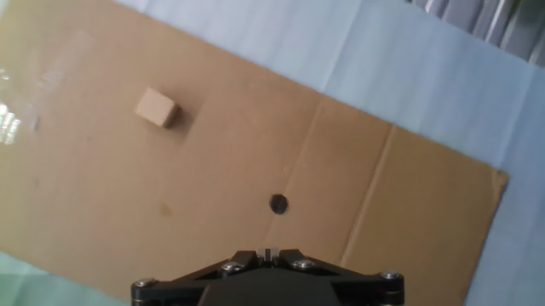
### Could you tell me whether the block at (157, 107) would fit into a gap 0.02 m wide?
no

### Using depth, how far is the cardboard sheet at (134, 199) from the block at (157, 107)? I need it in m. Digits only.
0.103

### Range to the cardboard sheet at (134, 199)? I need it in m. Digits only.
0.409

